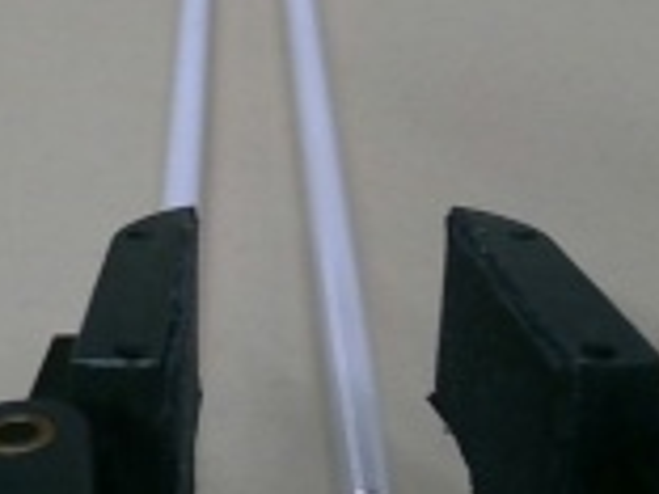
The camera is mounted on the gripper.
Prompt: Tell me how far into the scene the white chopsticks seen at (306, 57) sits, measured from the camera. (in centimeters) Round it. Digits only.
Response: 18

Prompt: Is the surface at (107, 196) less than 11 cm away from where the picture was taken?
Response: no

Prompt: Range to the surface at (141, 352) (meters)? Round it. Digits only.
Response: 0.07

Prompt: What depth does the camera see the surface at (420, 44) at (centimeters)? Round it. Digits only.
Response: 18

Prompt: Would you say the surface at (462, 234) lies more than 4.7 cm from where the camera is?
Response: yes

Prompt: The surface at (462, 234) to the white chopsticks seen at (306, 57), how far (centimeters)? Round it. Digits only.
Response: 9

